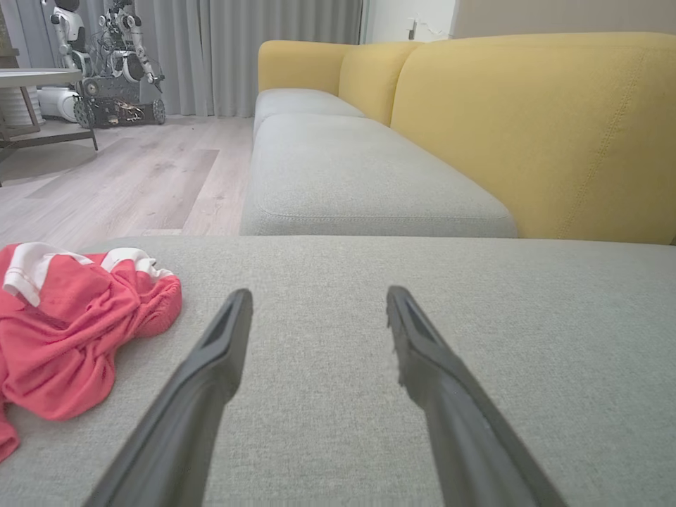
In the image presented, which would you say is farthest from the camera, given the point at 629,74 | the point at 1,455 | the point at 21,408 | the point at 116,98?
the point at 116,98

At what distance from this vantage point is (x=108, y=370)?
0.233 metres

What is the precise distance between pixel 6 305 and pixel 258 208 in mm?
462

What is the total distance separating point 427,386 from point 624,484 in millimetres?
234

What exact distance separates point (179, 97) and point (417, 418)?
3.888m

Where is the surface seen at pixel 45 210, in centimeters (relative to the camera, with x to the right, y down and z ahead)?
(-117.8, -17.5, 129.6)

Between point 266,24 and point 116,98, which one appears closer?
point 116,98

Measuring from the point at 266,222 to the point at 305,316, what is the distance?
36.0 centimetres

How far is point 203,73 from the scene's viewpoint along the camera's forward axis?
3306 millimetres

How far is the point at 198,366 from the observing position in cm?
7.3

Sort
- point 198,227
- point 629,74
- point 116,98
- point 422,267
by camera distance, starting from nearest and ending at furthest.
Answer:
point 422,267, point 629,74, point 198,227, point 116,98

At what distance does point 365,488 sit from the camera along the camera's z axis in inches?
7.57

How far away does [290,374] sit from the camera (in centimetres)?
25.4

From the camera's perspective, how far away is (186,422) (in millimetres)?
61

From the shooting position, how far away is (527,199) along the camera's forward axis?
30.21 inches

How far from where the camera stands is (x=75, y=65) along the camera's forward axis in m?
2.736

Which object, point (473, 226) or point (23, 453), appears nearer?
point (23, 453)

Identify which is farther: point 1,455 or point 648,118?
point 648,118

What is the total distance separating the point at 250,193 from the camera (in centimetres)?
74.5

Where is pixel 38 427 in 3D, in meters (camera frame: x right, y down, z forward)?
(-0.195, 0.114, 0.201)

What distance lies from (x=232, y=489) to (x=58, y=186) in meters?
1.895

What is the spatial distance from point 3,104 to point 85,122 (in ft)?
1.841

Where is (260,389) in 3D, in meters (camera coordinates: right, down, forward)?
(-0.056, 0.098, 0.241)
